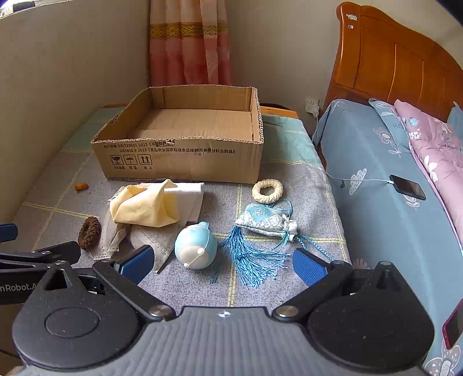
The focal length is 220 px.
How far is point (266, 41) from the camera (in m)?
0.961
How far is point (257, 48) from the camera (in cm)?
99.9
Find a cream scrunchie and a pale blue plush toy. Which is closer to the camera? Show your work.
Cream scrunchie: pixel (268, 191), depth ~ 32.1 cm
Pale blue plush toy: pixel (195, 246), depth ~ 20.7 cm
Depths: 20.7 < 32.1
Answer: pale blue plush toy
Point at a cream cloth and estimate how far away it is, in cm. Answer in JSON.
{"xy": [153, 207], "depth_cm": 22.0}
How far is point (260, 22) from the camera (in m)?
0.878
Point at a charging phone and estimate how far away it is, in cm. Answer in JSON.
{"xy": [408, 187], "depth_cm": 50.9}
